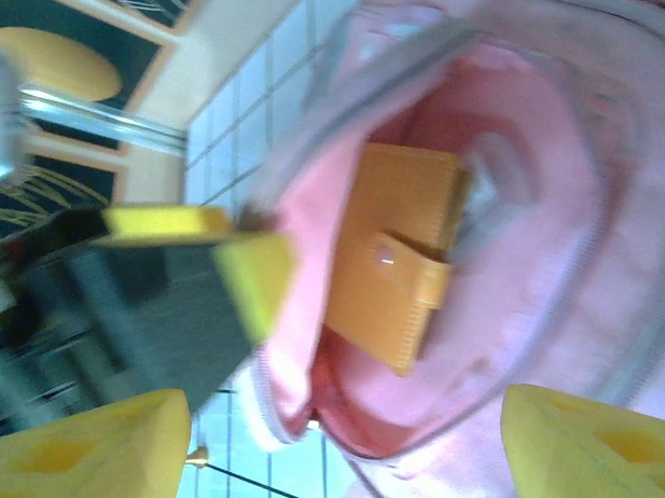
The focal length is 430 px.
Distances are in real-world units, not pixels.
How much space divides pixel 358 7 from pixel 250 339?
323mm

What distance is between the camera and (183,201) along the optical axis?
809 millimetres

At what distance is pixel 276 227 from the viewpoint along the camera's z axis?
0.162 m

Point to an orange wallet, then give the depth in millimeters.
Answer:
(404,248), 200 millimeters

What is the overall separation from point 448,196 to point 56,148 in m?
0.796

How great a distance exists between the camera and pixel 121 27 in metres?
0.606

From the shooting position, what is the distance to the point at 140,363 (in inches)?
4.53

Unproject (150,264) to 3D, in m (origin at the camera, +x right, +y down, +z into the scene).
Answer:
(-0.048, 0.004, 0.112)

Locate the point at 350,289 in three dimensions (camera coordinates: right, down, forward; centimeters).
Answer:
(1.0, 2.2, 23.1)

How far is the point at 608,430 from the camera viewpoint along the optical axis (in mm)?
69

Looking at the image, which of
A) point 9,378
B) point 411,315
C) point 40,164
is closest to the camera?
point 9,378

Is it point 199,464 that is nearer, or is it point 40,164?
point 199,464

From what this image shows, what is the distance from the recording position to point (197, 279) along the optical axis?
119mm

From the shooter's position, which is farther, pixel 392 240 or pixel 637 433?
pixel 392 240

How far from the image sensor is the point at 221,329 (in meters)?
0.124

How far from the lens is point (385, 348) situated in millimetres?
209

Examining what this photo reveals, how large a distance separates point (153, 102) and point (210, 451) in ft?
1.983

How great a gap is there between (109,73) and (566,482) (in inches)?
32.34
